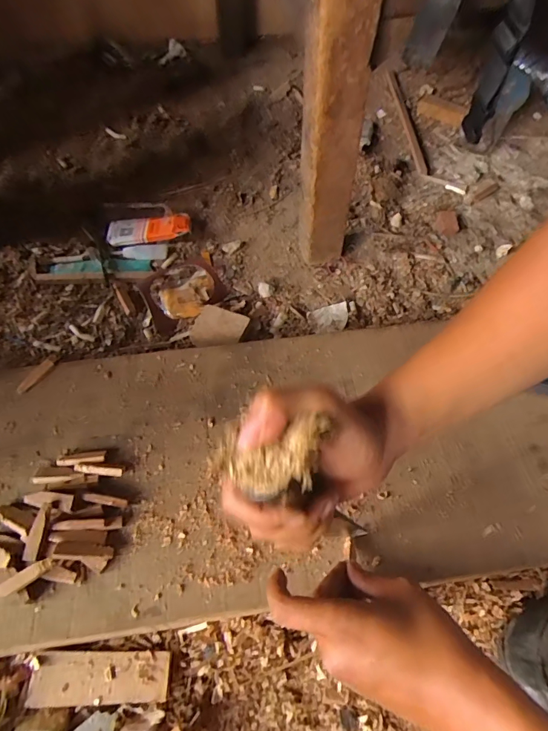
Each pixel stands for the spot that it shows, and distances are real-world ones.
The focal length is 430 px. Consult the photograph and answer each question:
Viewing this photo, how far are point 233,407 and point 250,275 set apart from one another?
0.233m

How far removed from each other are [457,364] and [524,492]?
0.768ft

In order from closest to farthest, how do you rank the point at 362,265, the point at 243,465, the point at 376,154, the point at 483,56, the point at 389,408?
the point at 243,465, the point at 389,408, the point at 362,265, the point at 376,154, the point at 483,56

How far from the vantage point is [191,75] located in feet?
2.829

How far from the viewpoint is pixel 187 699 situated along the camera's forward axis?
351 millimetres

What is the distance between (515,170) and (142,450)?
772 mm

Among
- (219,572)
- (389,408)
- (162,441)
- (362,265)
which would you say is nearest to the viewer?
(389,408)

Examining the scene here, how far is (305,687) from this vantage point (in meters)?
0.369

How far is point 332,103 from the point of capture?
42.4cm

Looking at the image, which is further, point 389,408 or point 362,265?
point 362,265

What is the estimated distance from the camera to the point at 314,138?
45.5 centimetres

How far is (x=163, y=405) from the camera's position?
46.2 cm

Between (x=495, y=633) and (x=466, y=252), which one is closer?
(x=495, y=633)

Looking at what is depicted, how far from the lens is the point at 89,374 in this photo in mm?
480

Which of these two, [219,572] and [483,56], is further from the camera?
[483,56]

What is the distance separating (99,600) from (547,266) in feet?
1.402

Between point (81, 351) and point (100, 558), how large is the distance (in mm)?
266

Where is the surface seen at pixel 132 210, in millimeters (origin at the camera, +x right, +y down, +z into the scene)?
(-218, -238, 655)

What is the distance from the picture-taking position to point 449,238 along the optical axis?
0.649m

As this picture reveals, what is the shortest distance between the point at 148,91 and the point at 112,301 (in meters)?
0.519

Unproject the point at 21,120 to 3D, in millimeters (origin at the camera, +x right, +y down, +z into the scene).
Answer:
(-493, -478, 831)

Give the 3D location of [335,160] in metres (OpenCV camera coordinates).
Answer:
(0.068, -0.227, 0.471)

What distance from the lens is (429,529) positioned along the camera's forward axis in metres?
0.395
